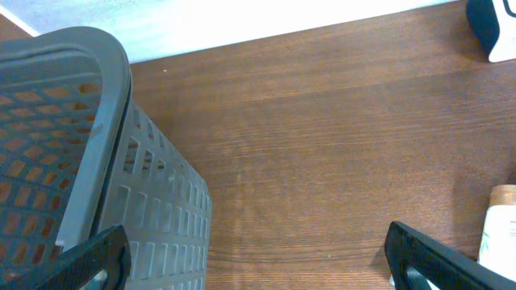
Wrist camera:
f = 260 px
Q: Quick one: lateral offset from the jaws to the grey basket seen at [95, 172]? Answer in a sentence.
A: It's 8.6 centimeters to the left.
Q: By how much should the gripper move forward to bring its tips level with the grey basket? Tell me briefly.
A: 4.8 centimeters ahead.
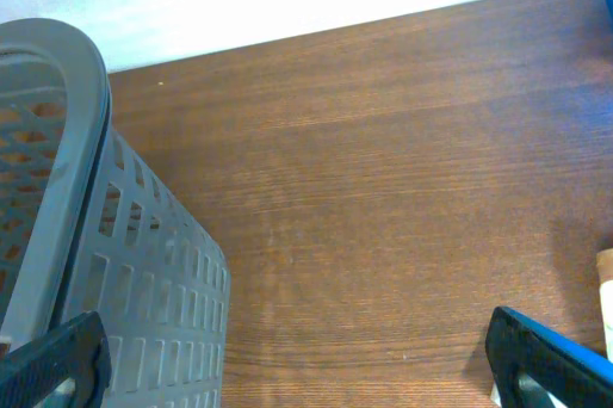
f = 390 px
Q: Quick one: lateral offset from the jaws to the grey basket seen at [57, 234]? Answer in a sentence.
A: It's 8.6 centimeters to the left.
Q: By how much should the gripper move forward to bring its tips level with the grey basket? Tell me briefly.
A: 4.7 centimeters ahead.
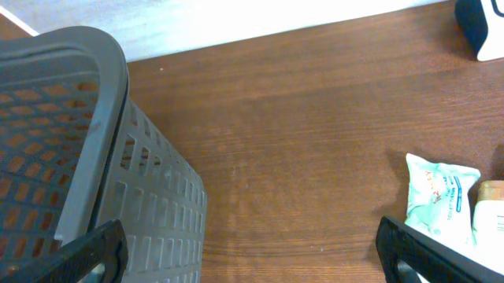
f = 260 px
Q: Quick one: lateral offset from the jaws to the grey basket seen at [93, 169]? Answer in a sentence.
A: It's 8.6 centimeters to the left.
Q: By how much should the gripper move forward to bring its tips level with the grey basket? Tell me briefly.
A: 4.7 centimeters ahead.
